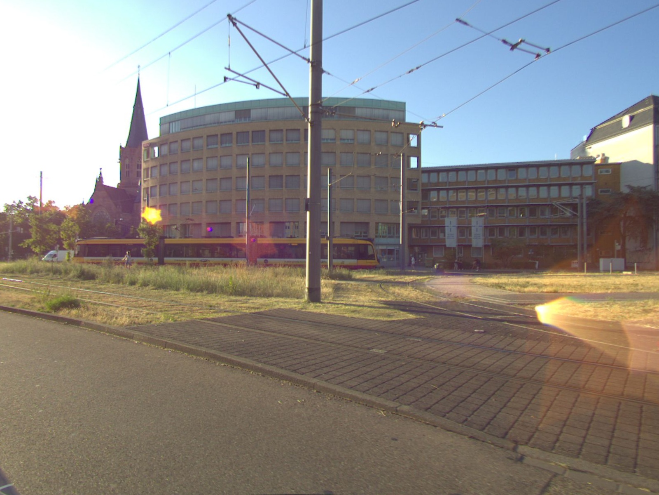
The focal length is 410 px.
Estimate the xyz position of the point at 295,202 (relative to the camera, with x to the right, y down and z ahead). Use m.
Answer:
(-5.43, -6.79, 63.37)

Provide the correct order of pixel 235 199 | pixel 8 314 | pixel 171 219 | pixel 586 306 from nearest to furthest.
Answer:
pixel 8 314 < pixel 586 306 < pixel 235 199 < pixel 171 219

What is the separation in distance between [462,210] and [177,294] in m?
65.3

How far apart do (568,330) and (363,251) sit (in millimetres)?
35129

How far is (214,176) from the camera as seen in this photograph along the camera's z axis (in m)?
65.3

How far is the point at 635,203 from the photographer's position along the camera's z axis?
58.0 meters

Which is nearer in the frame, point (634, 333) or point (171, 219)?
point (634, 333)

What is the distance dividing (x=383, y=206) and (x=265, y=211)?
1848 cm

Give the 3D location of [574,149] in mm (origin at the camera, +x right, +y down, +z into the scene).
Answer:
(43905, -17040, 77749)

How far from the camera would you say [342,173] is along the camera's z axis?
6386cm

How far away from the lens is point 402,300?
45.7ft

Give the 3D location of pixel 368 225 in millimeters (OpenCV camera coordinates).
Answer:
(5972, -3268, 64580)

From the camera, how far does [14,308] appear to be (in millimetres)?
9567

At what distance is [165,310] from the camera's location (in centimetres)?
1019

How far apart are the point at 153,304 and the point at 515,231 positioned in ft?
234

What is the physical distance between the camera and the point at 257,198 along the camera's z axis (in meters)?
63.6

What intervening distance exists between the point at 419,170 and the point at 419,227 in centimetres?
995

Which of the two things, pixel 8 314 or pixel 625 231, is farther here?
pixel 625 231

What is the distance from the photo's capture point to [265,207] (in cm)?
6344

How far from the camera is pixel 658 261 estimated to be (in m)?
60.8

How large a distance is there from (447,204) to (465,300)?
197 feet

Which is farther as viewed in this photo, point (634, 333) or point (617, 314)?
point (617, 314)

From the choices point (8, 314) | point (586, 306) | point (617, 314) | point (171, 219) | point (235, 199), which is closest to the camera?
point (8, 314)
